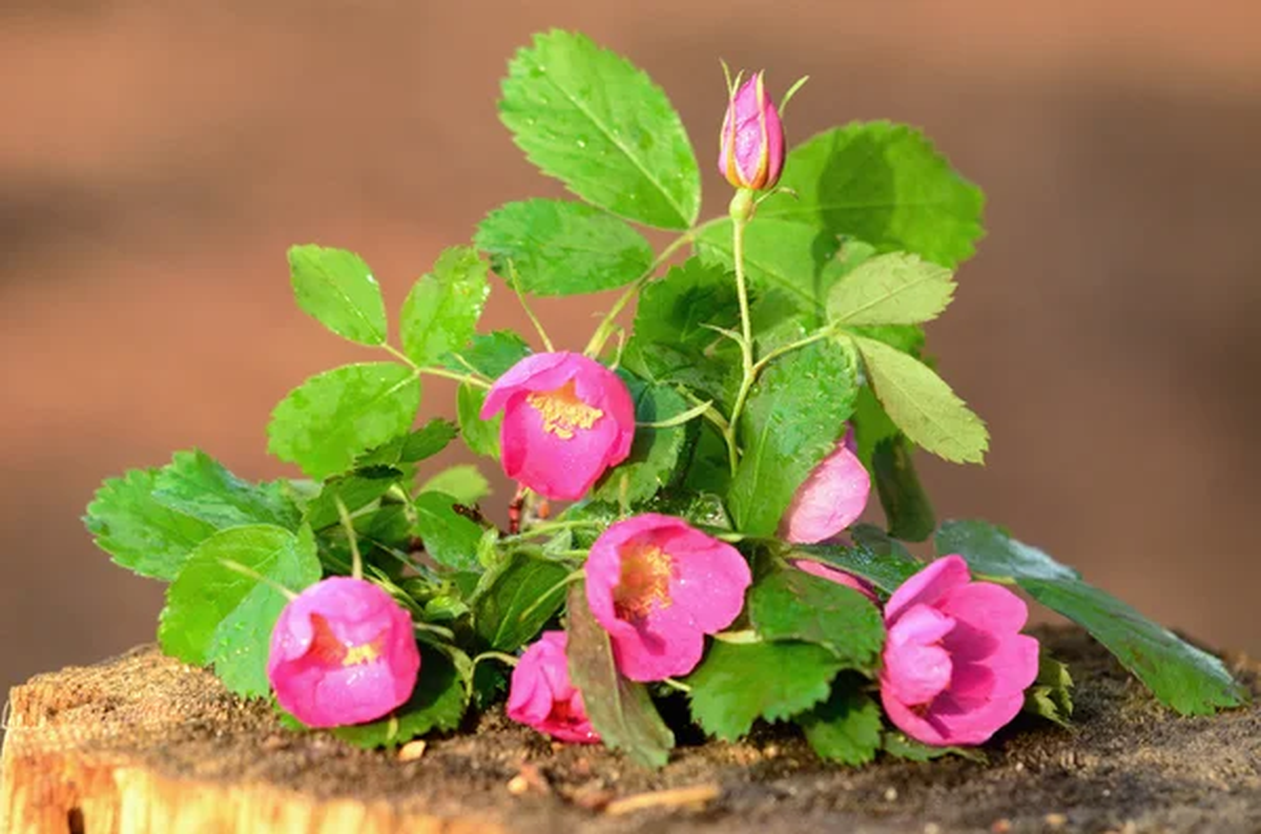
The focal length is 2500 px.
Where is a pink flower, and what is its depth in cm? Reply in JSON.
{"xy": [955, 656], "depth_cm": 46.2}
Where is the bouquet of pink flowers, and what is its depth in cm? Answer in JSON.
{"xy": [642, 469], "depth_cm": 46.3}
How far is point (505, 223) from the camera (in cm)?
52.3
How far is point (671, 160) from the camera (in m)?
0.54
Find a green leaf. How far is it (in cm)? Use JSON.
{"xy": [1100, 618], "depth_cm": 51.4}
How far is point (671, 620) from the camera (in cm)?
45.2
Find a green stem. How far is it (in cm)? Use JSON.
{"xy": [745, 318], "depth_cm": 46.8}
